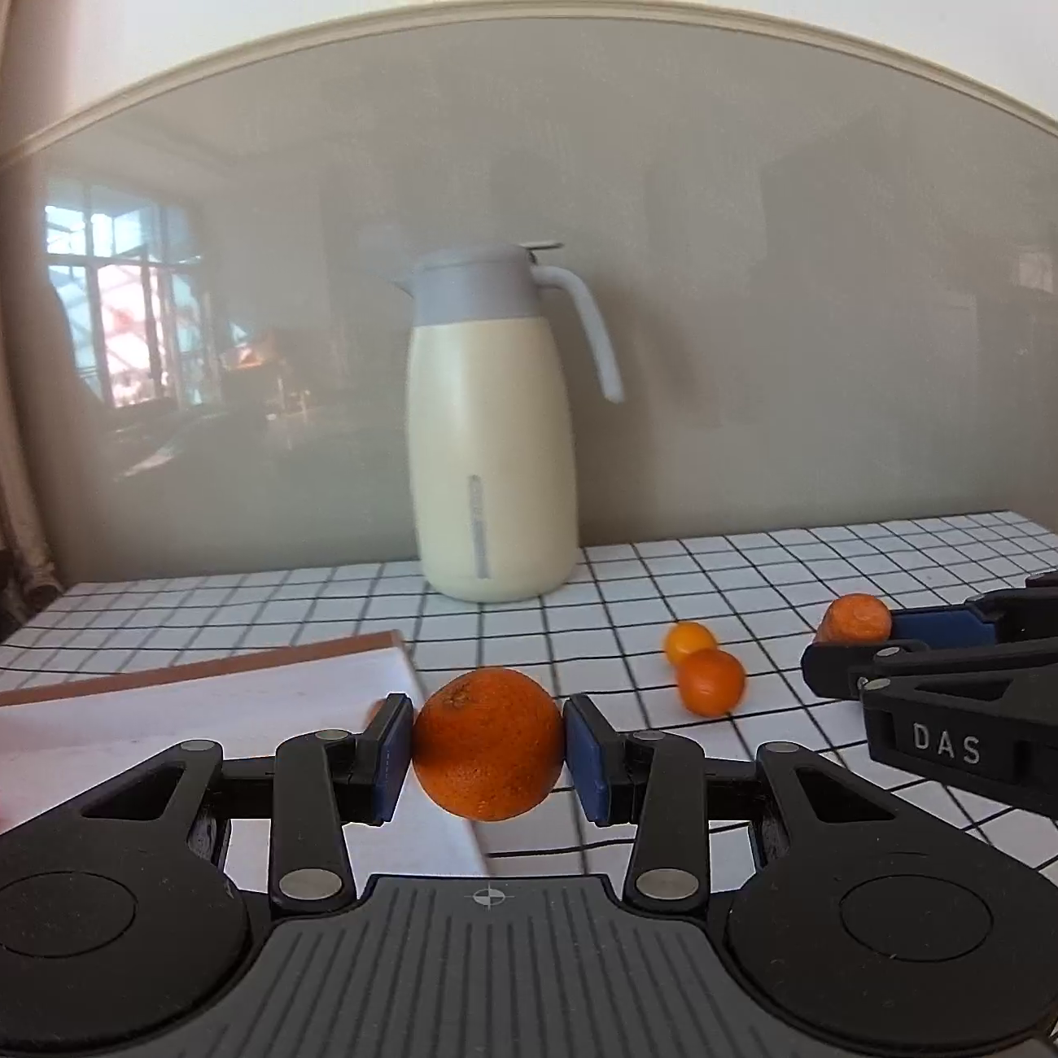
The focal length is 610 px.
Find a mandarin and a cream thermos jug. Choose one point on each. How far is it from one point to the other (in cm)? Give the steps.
Mandarin: pixel (487, 736), depth ≈ 12.9 cm
Cream thermos jug: pixel (491, 461), depth ≈ 44.0 cm
Offset in the image plane ≈ 11.1 cm
Depth offset = 44.0 − 12.9 = 31.1 cm
Straight-line distance = √(offset in the image plane² + depth offset²) = √(11.1² + 31.1²) = 33.0 cm
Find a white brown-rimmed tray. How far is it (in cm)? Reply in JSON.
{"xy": [49, 744], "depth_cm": 30.7}
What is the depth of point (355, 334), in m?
0.548
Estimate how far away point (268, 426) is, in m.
0.579
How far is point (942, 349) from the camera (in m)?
0.527
